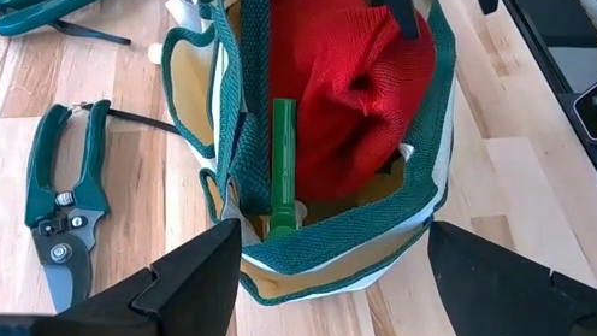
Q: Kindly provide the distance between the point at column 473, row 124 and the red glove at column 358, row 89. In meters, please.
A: around 0.235 meters
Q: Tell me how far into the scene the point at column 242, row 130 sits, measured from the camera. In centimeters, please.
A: around 13.9 centimeters
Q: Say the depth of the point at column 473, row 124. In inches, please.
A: around 13.8 inches
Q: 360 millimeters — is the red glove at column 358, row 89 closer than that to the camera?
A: yes
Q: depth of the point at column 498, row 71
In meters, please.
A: around 0.387 meters
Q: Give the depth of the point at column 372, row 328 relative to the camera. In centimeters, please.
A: around 25.6 centimeters
